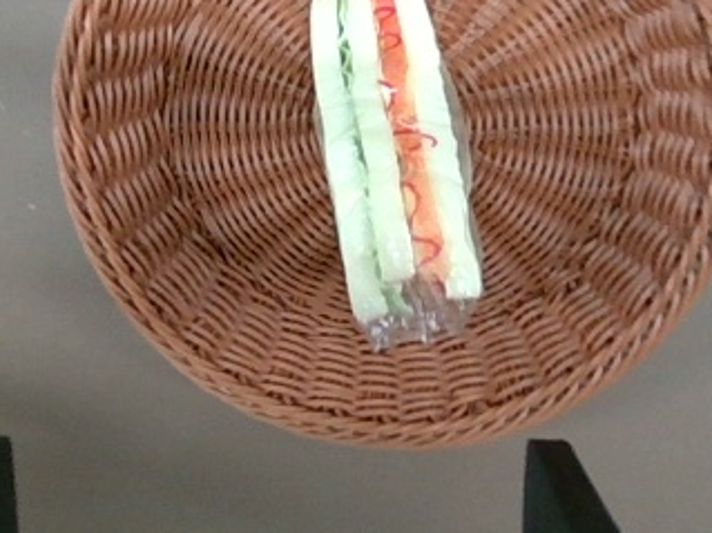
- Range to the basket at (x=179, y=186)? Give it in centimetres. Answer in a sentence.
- Along the camera's viewing axis, the basket at (x=179, y=186) is 41.8 cm out.
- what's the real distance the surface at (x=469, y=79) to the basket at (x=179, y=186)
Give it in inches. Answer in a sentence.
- The Euclidean distance from the surface at (x=469, y=79) to the basket at (x=179, y=186) measures 5.8 in.
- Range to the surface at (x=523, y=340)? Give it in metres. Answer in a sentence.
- From the lens, the surface at (x=523, y=340) is about 0.418 m away.
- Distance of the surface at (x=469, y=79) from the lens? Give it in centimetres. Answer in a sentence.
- The range from the camera to the surface at (x=469, y=79) is 37.9 cm.
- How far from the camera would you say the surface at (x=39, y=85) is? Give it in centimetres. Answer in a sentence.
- From the lens, the surface at (x=39, y=85) is about 41.3 cm away.
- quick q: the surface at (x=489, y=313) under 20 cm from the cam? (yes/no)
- No.
